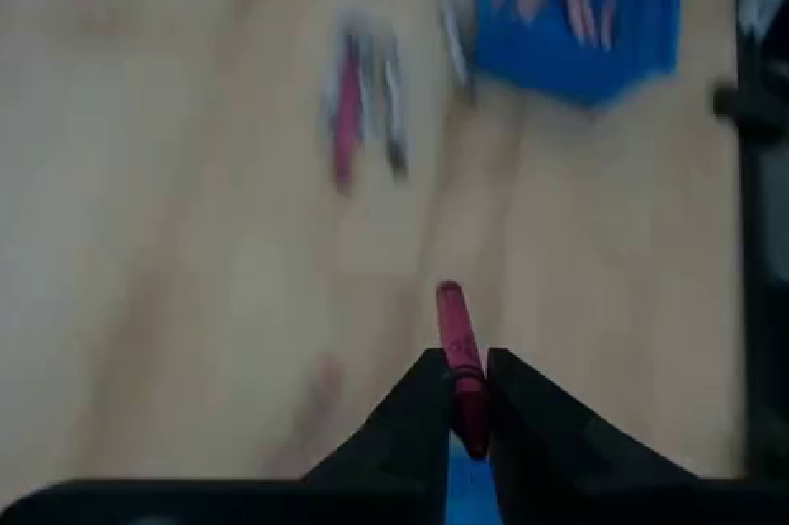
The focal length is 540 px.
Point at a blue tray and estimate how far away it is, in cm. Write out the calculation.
Pixel: (532, 55)
Edges: (476, 43), (677, 43)
Size in the image = 677 - 476 = 201 px
Real size: about 11.1 cm
Depth = focal length * real size / size in the image = 540 * 11.1 / 201 = 29.8 cm
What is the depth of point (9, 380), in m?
0.234
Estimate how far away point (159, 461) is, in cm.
23.8
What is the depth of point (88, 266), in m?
0.253
